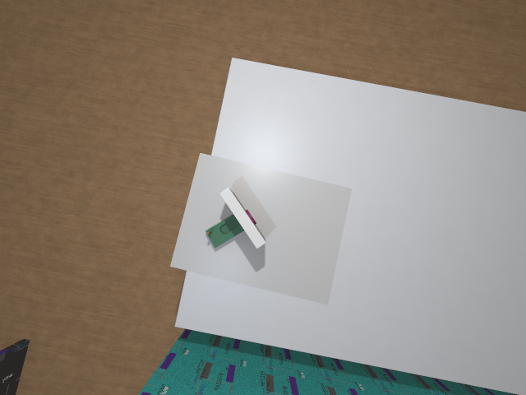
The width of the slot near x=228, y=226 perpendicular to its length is 33 mm.
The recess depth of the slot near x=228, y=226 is 15 mm.
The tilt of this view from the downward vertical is 5 deg.
